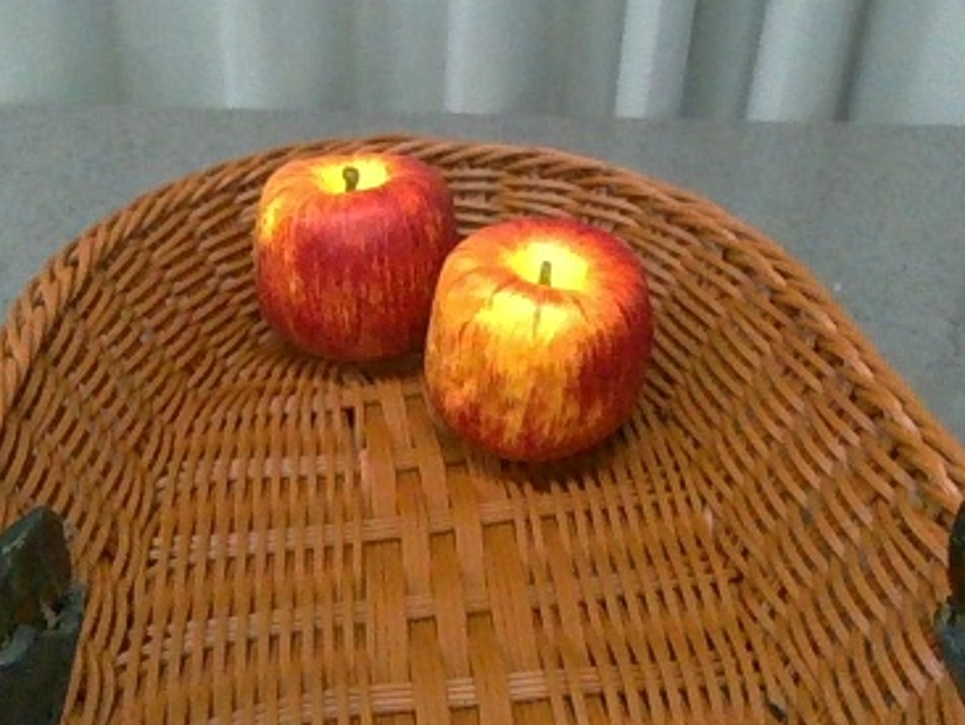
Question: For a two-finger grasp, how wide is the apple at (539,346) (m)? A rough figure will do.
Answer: 0.06

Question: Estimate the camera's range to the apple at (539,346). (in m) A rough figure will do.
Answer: 0.28

